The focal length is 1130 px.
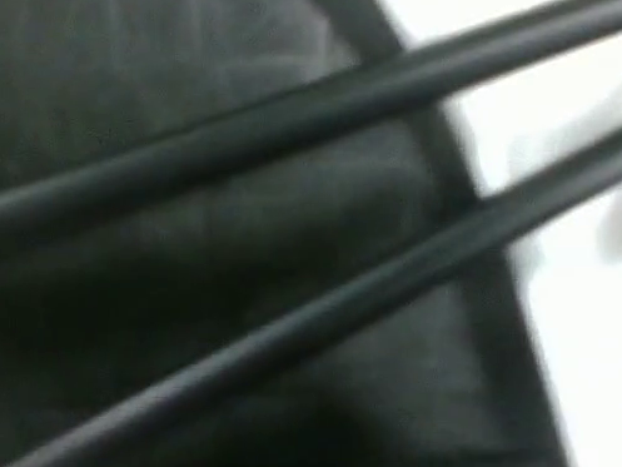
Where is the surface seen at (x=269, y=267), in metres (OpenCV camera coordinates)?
(-0.005, 0.004, 0.127)

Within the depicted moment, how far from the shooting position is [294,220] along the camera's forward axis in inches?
5.00

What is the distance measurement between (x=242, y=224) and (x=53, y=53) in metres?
0.03

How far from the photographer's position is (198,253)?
127 mm

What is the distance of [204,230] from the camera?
0.415 feet

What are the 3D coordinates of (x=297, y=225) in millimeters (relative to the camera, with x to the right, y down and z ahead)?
(-2, -1, 127)

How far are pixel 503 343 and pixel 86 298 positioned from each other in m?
0.05

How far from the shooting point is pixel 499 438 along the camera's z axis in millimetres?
131

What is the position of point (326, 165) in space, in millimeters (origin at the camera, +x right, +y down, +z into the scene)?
(2, -7, 126)

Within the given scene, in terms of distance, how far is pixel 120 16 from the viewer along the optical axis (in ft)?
0.41

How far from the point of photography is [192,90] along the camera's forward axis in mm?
127

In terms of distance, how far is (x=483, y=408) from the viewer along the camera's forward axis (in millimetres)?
131

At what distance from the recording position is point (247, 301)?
12.7 centimetres

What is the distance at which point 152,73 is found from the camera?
12.6 centimetres
